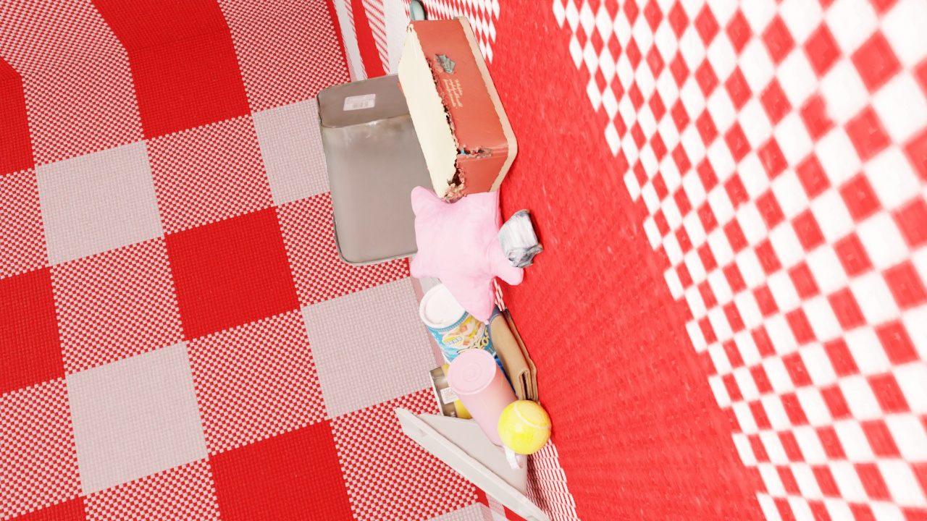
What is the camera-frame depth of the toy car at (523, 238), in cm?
64.5
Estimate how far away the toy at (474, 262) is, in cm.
78.2
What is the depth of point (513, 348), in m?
0.845
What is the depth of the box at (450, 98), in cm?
65.1
